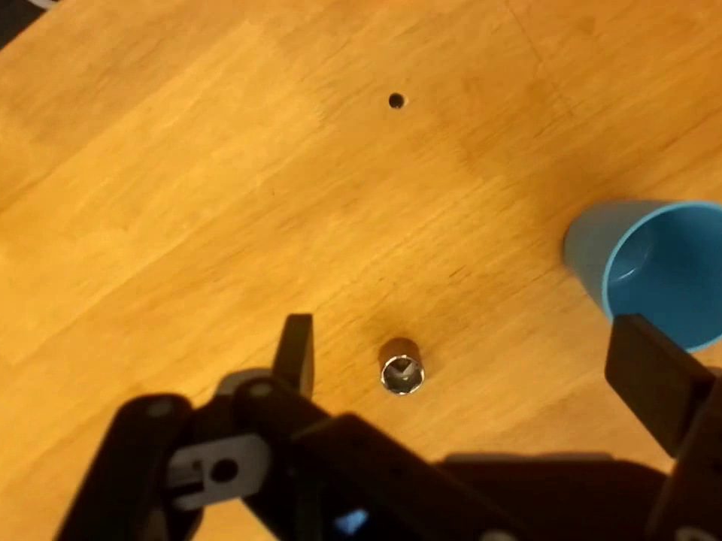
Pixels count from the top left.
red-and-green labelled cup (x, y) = Not visible.
